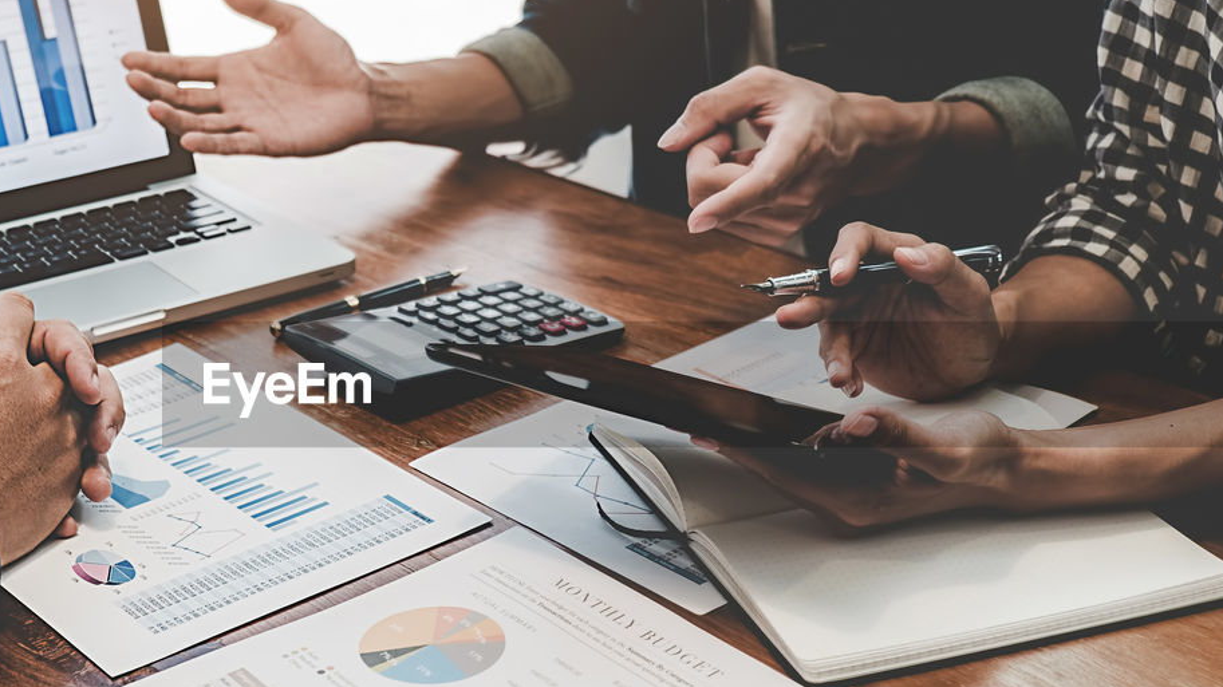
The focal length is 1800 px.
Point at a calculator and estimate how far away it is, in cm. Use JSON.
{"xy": [448, 323], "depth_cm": 96.0}
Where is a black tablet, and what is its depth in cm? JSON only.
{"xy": [643, 391], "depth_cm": 76.7}
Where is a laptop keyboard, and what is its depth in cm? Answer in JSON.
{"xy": [28, 252], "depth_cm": 106.6}
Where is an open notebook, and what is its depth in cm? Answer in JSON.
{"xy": [912, 568], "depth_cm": 77.2}
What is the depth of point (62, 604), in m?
0.764
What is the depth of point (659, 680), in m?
0.718
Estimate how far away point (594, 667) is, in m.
0.724
